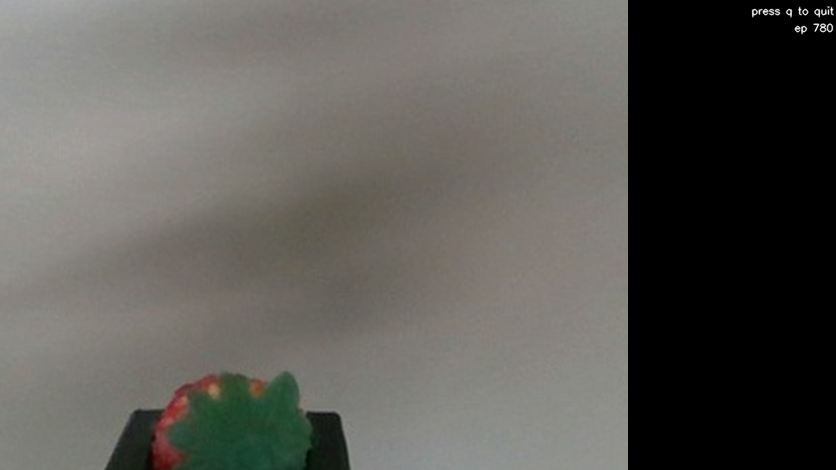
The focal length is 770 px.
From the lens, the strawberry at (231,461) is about one hundred thirty-eight millimetres away.
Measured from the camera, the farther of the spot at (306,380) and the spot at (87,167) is the spot at (306,380).
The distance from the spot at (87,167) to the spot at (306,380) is one hundred nineteen millimetres.
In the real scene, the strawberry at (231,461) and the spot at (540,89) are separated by one hundred eighty-six millimetres, point to point.
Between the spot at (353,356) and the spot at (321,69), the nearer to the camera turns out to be the spot at (321,69).
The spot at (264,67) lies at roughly two hundred fifty-seven millimetres from the camera.
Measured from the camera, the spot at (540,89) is two hundred sixty-nine millimetres away.
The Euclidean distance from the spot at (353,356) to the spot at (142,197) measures one hundred four millimetres.
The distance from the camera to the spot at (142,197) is two hundred seventy-two millimetres.
